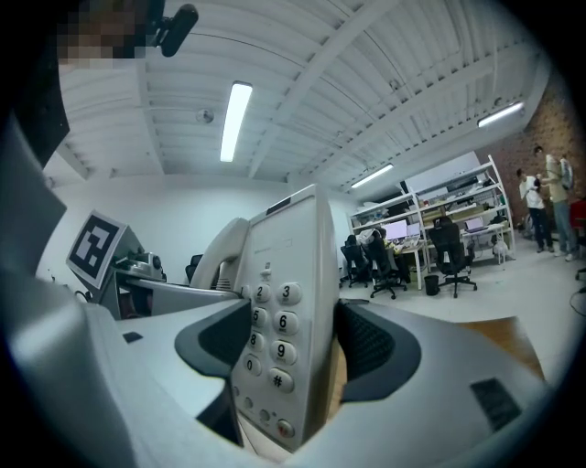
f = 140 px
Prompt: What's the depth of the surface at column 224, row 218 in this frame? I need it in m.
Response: 2.28 m

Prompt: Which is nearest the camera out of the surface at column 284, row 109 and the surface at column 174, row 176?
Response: the surface at column 284, row 109

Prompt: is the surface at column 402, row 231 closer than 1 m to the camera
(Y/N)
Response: N

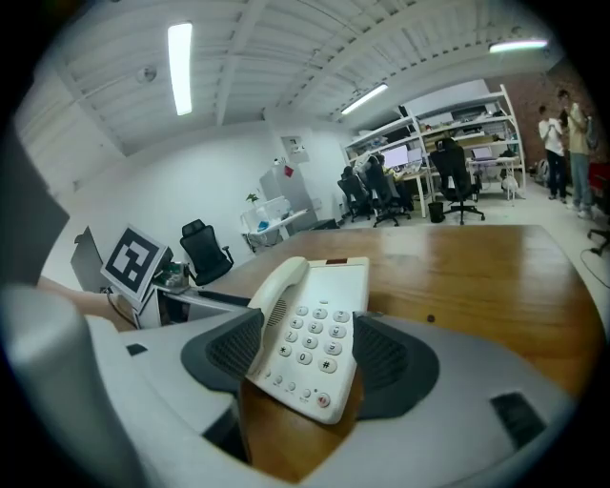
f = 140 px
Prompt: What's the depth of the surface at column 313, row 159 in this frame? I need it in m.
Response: 2.76 m

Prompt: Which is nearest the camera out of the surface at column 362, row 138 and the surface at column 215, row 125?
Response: the surface at column 215, row 125

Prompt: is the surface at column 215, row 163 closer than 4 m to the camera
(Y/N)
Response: Y

